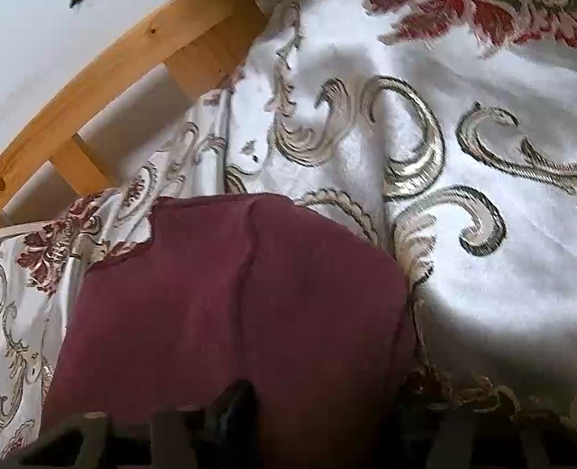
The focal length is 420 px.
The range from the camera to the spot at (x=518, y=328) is 11 centimeters.
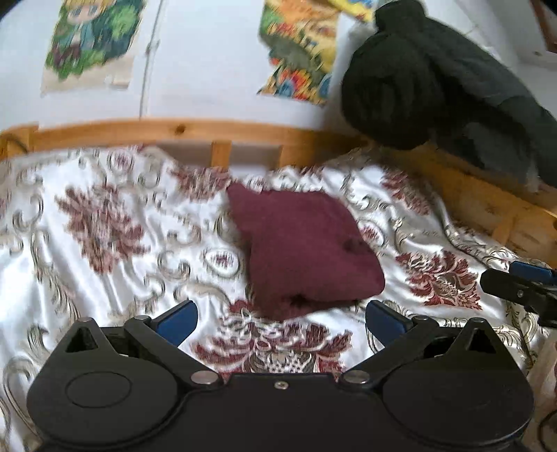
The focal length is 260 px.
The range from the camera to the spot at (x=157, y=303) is 28 centimeters.
